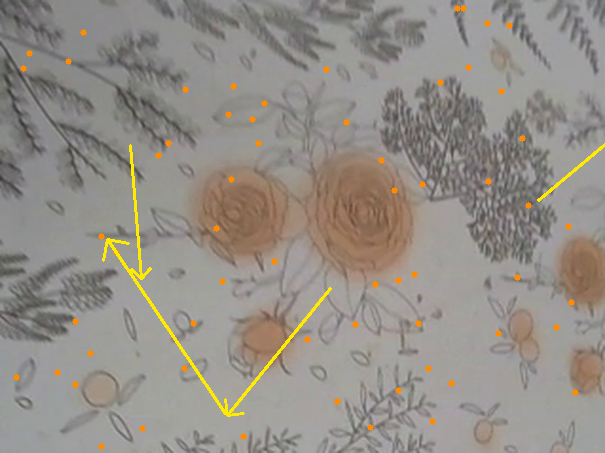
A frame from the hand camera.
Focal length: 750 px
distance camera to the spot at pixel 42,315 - 8 in.
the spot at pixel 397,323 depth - 10 in.
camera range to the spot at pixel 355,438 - 9 in.
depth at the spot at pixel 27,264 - 8 in.
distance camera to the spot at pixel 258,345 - 9 in.
